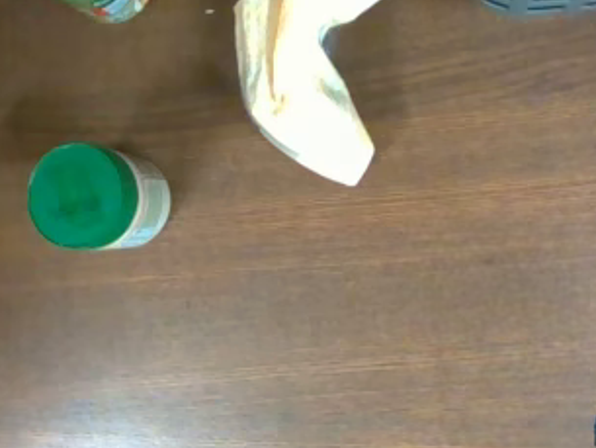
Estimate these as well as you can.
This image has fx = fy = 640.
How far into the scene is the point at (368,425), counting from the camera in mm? 432 millimetres
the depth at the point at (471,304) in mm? 420 millimetres
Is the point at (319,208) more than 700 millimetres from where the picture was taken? no
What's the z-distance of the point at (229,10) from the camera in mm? 457 millimetres
